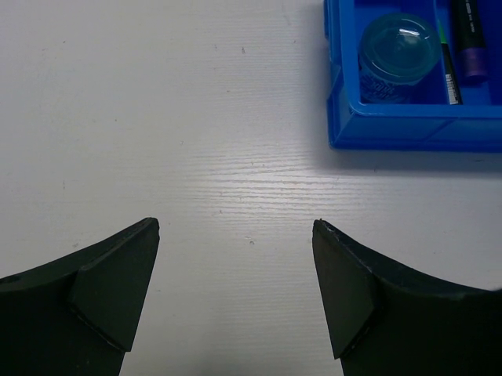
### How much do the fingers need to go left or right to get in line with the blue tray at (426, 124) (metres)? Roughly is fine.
0.15 m right

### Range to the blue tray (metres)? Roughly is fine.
approx. 0.25 m

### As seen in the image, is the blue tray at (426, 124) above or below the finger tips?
above

